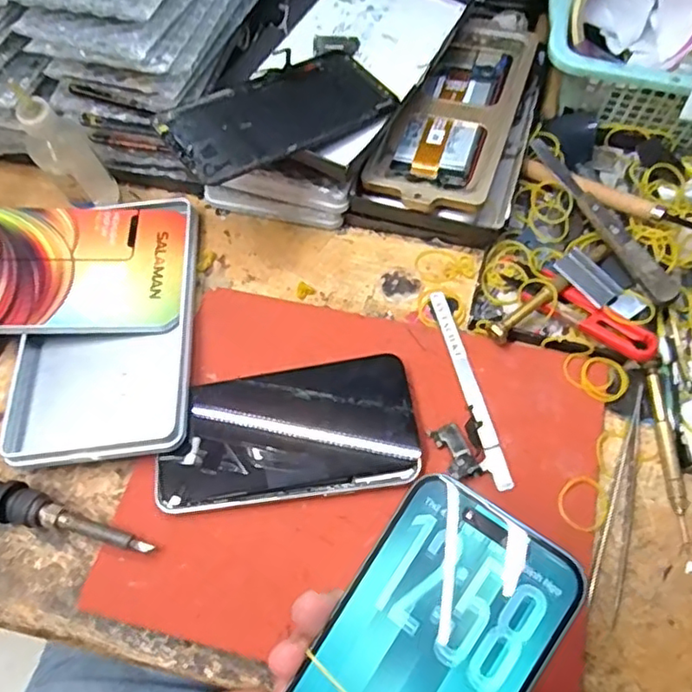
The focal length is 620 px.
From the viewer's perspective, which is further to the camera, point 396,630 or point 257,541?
point 257,541

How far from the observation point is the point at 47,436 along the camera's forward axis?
0.354 metres

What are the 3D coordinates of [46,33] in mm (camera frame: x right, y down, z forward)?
(-171, -179, 362)

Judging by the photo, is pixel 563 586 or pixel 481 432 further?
pixel 481 432

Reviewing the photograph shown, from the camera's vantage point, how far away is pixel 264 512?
33.2cm

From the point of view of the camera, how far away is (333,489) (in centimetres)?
33.3

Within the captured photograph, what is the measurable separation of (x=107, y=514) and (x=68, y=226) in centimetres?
19.0

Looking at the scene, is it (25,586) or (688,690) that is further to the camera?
(25,586)

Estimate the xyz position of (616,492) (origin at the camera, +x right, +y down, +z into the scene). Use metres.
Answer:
(0.149, 0.080, 0.333)

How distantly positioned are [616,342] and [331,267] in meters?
0.182

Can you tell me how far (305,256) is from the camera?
416mm

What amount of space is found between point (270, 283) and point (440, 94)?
0.173 m

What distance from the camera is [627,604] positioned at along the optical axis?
0.309m

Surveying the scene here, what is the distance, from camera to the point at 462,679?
0.210 meters

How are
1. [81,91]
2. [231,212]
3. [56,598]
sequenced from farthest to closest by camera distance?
[231,212] → [81,91] → [56,598]

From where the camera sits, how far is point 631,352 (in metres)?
0.348

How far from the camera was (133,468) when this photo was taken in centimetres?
35.2

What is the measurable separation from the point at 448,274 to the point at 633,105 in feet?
0.540

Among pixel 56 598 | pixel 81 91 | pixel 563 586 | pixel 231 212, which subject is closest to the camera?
pixel 563 586

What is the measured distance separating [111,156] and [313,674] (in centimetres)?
34.9

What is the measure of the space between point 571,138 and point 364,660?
1.167 feet

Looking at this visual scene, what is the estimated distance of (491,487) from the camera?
0.334m

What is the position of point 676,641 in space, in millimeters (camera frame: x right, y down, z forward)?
(165, 148, 300)
